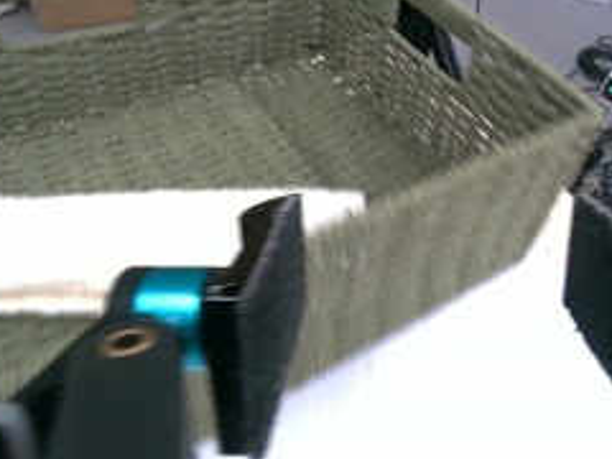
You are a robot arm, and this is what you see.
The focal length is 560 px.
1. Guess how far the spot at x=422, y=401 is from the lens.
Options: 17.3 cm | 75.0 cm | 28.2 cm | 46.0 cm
28.2 cm
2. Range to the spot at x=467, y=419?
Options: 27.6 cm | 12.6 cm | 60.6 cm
27.6 cm
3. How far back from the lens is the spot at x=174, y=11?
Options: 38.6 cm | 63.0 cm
38.6 cm
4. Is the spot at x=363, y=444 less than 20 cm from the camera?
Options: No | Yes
No
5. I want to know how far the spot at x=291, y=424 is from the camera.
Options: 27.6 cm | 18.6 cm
27.6 cm
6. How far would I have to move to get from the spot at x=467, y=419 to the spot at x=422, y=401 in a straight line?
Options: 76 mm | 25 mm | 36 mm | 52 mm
25 mm
